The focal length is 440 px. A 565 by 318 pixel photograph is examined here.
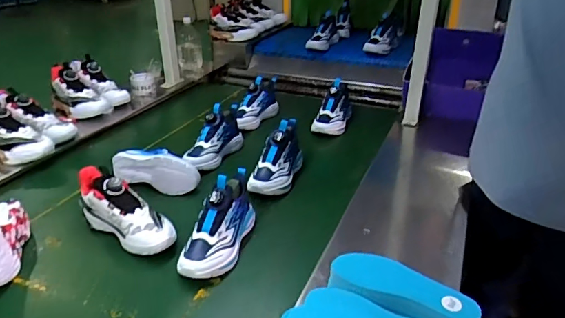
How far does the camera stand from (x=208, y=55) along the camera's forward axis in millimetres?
1755

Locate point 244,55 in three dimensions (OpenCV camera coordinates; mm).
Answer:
(-152, -411, 1737)

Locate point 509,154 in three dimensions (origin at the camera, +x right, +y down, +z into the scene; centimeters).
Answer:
(44.6, -1.0, 86.2)

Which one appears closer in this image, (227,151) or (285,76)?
(227,151)

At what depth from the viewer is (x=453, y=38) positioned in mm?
1374

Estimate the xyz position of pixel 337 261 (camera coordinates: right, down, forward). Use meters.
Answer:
(0.085, 0.159, 0.678)

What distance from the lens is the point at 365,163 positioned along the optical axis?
1123 mm

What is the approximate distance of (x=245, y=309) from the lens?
28.30 inches

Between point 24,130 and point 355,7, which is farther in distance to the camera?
point 355,7

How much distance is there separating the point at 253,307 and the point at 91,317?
0.257 metres

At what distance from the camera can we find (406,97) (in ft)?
4.036

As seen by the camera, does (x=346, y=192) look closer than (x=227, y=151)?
Yes

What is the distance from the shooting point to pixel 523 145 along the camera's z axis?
32.75 inches

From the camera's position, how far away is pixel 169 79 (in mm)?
1538

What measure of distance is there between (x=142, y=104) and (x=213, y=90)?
0.915 feet

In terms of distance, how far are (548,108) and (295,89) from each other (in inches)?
38.50

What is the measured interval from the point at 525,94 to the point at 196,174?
2.227 feet

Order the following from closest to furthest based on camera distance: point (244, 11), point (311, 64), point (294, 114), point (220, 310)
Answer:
point (220, 310), point (294, 114), point (311, 64), point (244, 11)

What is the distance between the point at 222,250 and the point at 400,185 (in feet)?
2.422

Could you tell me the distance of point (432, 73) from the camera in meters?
1.478

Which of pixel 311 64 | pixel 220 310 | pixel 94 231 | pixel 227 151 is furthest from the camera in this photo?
pixel 311 64

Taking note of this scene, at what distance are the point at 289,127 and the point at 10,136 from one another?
2.229ft

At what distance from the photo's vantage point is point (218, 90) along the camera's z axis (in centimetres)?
161.6
